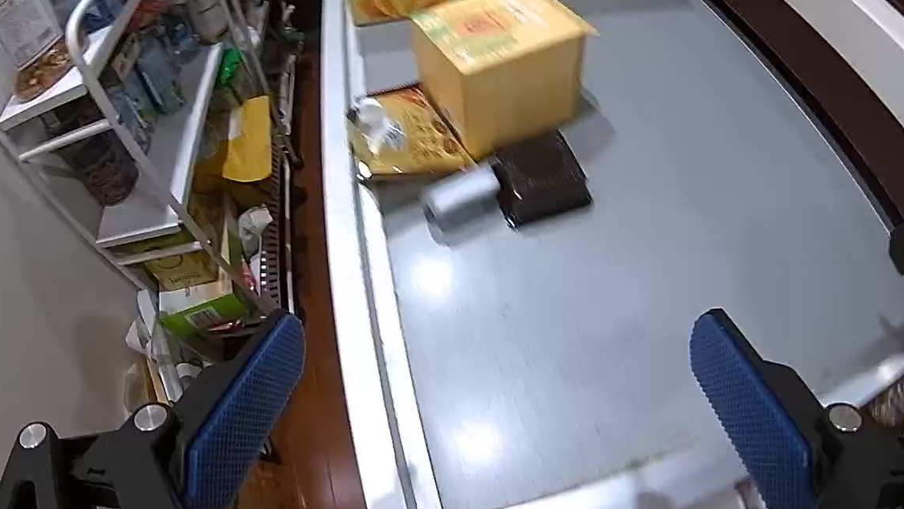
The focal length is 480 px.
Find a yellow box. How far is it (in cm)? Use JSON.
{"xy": [497, 55], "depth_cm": 26.7}
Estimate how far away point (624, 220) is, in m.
0.288
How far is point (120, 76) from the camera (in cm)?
52.4
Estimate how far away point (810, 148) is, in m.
0.323
